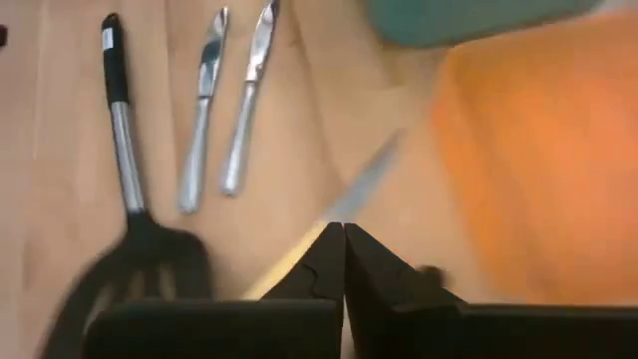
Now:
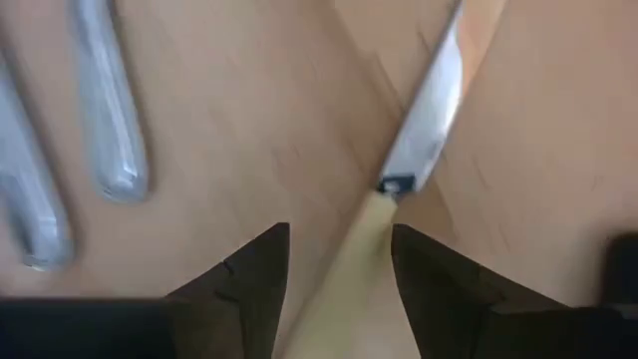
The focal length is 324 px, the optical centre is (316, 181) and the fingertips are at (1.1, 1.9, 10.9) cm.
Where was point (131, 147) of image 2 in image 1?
[236, 171]
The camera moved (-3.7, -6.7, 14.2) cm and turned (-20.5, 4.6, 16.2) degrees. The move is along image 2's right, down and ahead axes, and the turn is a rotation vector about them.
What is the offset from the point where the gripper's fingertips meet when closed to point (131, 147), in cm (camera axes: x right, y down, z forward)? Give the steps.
In image 1: (236, 171)
Lens distortion: small
Without the rotation = (236, 171) rotated by (20.5, -4.6, -16.2) degrees = (185, 78)
Shift in y = 78 - 147 = -69 px
Pixels from centre = 78 - 181 = -103 px
Depth = (focal length * move down - pixels from centre * move ahead) / shift = (324 * (-6.7) - (-103) * 14.2) / (-69) = (-2170.8 - (-1462.6)) / (-69) = -708.2 / (-69) = 10.3 cm
Right of the camera = (x - centre x) * depth / focal length = (131 - 316) * 10.3 / 324 = -5.9 cm
Down from the camera = (y - centre y) * depth / focal length = (147 - 181) * 10.3 / 324 = -1.1 cm
From the fingertips = (right, down, depth) - fingertips = (-5.9, -1.1, 10.3) - (1.1, 1.9, 10.9) = (-7.0, -3.0, -0.6) cm
Between the fingers? no
